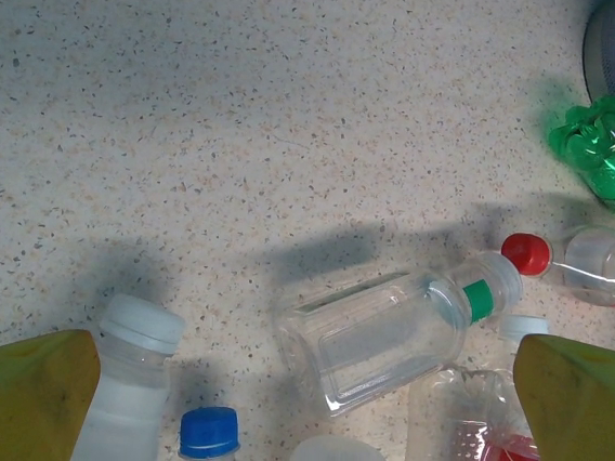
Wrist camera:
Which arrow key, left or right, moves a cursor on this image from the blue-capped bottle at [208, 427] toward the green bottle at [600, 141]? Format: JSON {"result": "right"}
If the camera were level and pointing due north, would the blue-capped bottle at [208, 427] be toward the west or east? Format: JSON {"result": "west"}
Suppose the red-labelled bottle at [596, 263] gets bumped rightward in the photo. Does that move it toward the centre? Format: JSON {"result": "no"}
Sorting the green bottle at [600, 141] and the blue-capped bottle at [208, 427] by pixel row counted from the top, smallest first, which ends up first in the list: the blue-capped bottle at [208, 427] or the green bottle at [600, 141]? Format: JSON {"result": "the green bottle"}
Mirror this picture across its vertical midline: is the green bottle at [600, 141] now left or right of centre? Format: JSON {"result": "left"}
